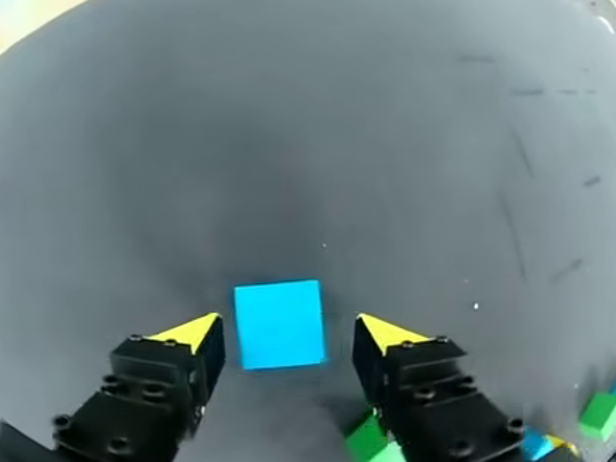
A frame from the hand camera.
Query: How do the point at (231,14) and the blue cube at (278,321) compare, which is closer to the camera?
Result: The blue cube at (278,321)
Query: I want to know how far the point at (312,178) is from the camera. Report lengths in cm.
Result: 14.0 centimeters
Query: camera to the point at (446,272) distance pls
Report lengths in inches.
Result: 5.3 inches
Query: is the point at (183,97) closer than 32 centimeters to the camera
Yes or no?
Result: Yes
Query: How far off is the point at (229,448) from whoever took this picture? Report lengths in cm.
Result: 11.0 centimeters
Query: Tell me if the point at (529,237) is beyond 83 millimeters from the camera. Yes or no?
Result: Yes
